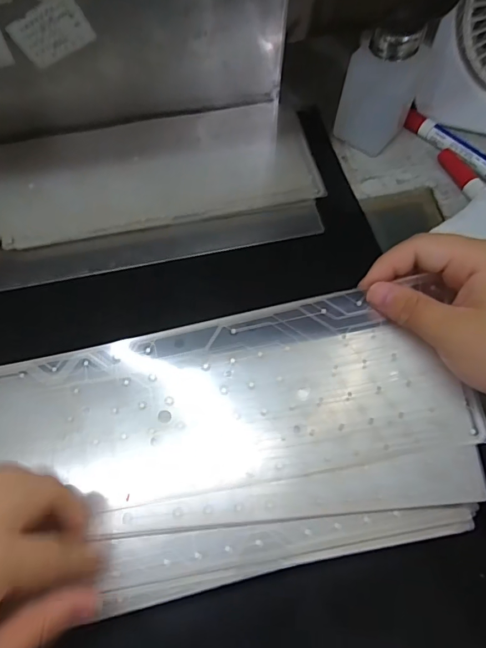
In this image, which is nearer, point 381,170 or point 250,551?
point 250,551

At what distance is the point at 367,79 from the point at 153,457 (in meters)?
0.36

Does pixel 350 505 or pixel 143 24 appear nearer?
pixel 350 505

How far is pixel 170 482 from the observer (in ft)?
0.86

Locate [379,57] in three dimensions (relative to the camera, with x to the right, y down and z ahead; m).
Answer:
(0.112, -0.219, 0.385)

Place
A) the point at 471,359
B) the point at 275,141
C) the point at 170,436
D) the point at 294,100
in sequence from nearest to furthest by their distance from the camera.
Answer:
the point at 471,359, the point at 170,436, the point at 275,141, the point at 294,100

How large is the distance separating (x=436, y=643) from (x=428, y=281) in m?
0.22

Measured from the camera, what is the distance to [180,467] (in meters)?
0.27

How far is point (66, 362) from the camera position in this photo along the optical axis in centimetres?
30.0

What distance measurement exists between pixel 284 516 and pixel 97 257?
262 millimetres

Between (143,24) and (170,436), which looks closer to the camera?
(170,436)

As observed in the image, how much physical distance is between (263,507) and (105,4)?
40.0 cm

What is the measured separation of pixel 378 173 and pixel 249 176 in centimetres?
12.6

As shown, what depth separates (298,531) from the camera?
0.25 m

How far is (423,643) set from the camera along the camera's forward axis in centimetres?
25.0

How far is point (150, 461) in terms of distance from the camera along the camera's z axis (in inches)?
10.59

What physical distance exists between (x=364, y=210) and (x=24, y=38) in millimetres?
322

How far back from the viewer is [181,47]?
409 millimetres

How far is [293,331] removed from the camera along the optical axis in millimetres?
291

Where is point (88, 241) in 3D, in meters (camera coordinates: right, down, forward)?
(-0.136, -0.072, 0.383)

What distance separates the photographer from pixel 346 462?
27.1 cm

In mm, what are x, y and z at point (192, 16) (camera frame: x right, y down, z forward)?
(-43, -257, 388)

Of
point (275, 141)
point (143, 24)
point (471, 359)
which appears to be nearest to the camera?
point (471, 359)
